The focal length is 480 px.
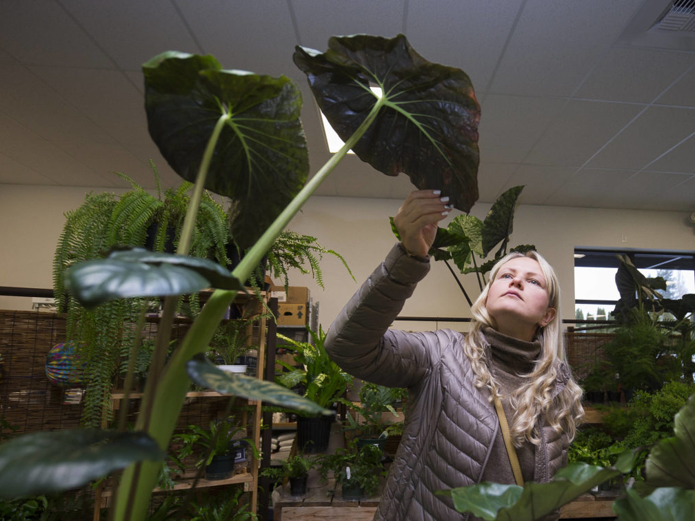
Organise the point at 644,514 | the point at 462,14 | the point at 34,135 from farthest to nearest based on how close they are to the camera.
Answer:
the point at 34,135 > the point at 462,14 > the point at 644,514

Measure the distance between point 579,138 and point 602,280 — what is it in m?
2.49

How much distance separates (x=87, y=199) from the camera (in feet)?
5.09

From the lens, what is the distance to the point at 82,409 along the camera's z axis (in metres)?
2.32

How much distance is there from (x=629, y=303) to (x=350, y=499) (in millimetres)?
3051

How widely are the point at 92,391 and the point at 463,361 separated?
118 centimetres

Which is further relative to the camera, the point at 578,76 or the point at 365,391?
the point at 578,76

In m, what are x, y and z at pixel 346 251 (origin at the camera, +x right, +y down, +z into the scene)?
(-0.01, -0.11, 5.70)

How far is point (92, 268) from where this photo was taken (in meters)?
0.26

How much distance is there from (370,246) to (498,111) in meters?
2.39

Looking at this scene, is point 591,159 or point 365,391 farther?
point 591,159

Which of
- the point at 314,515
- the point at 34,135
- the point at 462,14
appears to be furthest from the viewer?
the point at 34,135

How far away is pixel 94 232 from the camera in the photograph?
4.94 feet

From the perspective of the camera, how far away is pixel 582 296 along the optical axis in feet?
19.2

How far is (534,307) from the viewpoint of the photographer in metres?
1.39

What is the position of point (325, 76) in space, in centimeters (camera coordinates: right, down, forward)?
(-2, -20, 53)

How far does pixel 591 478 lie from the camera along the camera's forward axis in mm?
300

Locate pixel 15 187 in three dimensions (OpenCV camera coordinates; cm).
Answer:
(-391, -86, 562)

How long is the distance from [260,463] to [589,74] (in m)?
3.26

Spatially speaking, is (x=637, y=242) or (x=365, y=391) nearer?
(x=365, y=391)

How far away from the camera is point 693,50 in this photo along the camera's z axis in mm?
2946

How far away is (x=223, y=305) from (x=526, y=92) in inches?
144

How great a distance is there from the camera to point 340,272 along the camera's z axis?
557 centimetres
